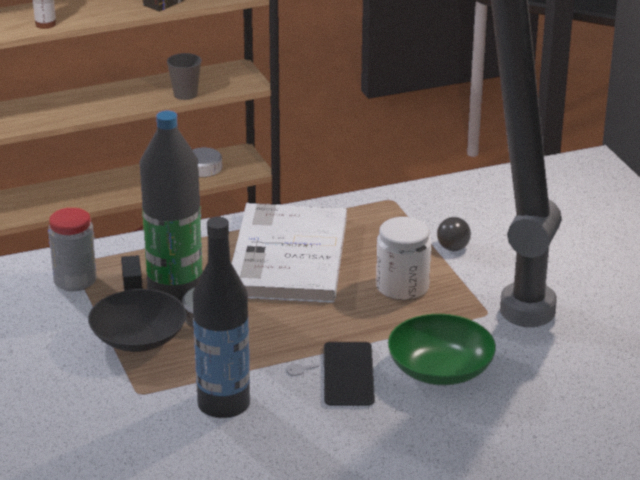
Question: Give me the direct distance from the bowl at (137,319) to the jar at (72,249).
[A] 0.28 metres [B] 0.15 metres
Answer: B

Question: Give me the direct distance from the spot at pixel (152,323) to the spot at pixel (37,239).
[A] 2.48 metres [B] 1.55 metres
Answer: B

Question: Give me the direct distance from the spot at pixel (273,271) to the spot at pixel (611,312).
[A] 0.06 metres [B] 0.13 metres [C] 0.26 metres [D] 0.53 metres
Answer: D

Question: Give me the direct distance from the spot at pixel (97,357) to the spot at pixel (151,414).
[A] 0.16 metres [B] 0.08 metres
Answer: A

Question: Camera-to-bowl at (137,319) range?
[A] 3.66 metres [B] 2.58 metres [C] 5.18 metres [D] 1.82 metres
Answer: B

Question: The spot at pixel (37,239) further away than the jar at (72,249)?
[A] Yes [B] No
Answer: A

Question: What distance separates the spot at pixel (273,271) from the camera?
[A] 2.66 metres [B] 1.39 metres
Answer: A

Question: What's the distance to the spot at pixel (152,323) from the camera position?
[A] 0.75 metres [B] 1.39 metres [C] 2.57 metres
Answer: C

